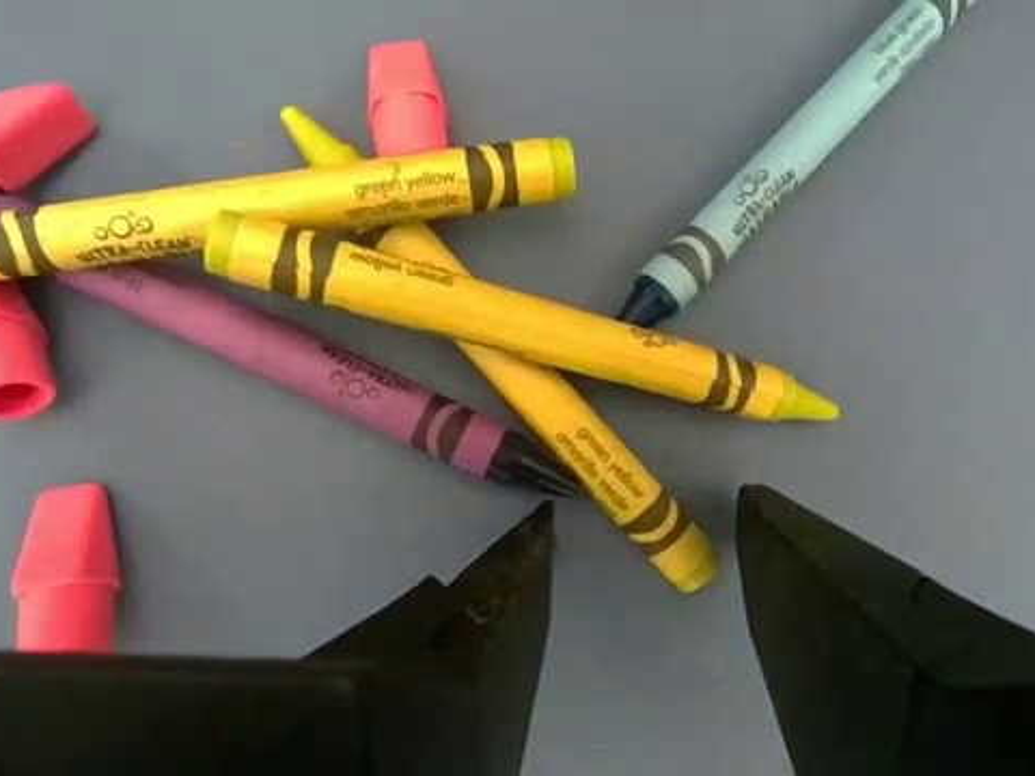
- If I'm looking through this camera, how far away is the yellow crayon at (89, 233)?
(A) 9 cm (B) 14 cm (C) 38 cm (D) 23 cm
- (A)
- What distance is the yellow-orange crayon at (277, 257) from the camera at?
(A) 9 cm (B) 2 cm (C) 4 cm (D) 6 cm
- (A)
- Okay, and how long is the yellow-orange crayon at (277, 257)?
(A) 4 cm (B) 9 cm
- (B)
